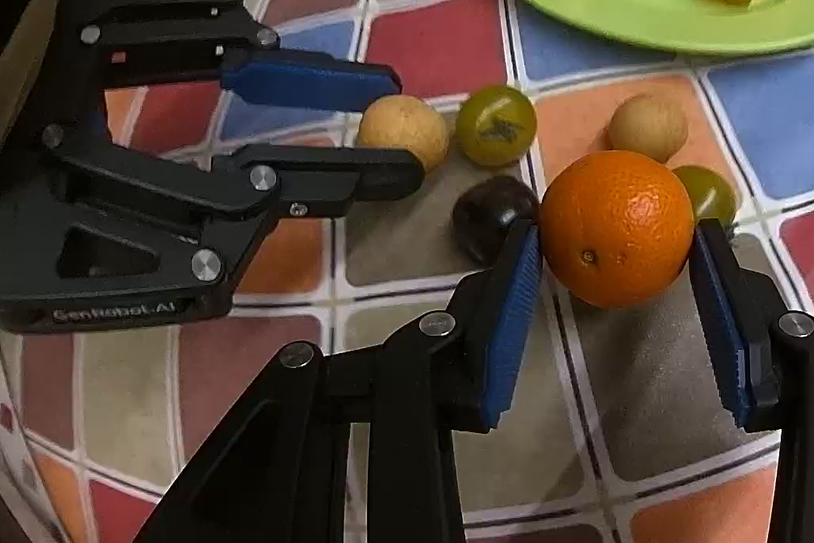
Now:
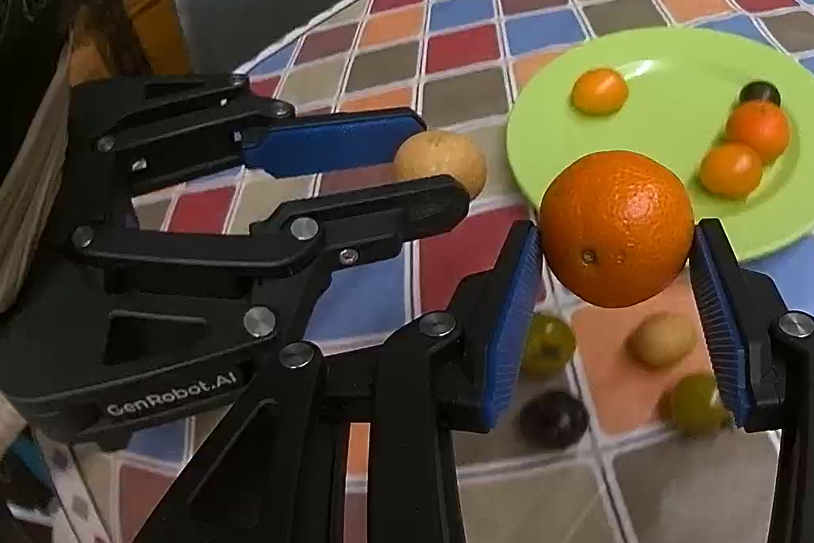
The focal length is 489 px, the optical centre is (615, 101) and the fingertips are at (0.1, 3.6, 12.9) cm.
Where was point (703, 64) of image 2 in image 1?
out of view
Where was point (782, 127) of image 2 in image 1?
out of view
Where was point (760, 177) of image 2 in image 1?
out of view
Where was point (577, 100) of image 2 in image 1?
out of view
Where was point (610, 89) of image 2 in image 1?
out of view
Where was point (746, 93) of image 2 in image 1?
out of view
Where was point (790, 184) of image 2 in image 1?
out of view
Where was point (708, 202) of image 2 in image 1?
[705, 2]
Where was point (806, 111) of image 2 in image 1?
out of view
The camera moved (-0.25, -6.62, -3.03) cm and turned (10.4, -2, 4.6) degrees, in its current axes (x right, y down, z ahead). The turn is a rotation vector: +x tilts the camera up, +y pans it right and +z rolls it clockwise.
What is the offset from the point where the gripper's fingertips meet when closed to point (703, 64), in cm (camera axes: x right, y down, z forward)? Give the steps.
Match in image 1: out of view, so can't triangulate
Depth ≈ 36.7 cm
Right of the camera = (x − centre x) × depth ÷ focal length = (703 − 615) × 36.7 ÷ 489 = 6.6 cm
Down from the camera = (y − centre y) × depth ÷ focal length = (64 − 101) × 36.7 ÷ 489 = -2.8 cm
From the fingertips = (right, down, depth) − fingertips = (6.6, -2.8, 36.7) − (0.1, 3.6, 12.9) = (6.5, -6.4, 23.8) cm
Between the fingers? no
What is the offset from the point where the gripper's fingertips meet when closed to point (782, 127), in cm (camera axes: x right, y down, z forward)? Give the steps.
Match in image 1: out of view, so can't triangulate
Depth ≈ 28.0 cm
Right of the camera ≈ 10.0 cm
Down from the camera ≈ 1.6 cm
From the fingertips = (right, down, depth) − fingertips = (10.0, 1.6, 28.0) − (0.1, 3.6, 12.9) = (9.9, -2.0, 15.1) cm
Between the fingers? no
